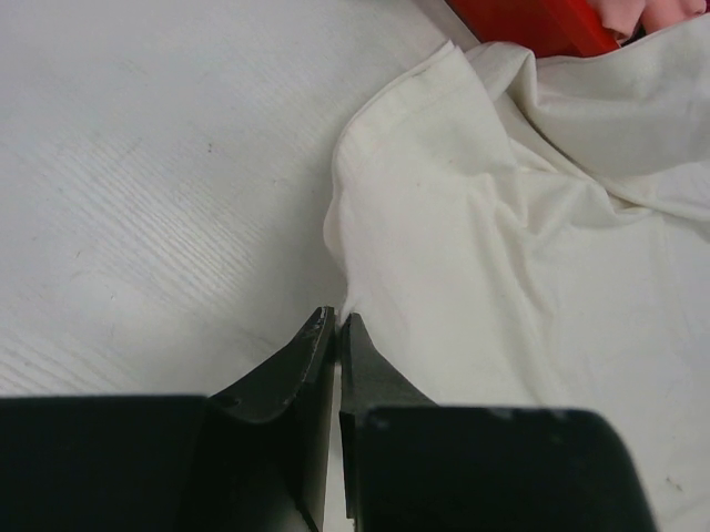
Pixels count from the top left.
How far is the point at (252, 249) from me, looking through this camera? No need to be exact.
approx. 0.24 meters
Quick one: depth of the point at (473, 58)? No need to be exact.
approx. 0.30 meters
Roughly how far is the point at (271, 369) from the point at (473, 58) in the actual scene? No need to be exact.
approx. 0.28 meters
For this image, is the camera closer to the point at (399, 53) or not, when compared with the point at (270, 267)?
no
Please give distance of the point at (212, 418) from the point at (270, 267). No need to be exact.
approx. 0.21 meters
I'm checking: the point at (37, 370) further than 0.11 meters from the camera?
yes
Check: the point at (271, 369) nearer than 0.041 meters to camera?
no
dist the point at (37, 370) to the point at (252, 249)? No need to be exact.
approx. 0.11 meters
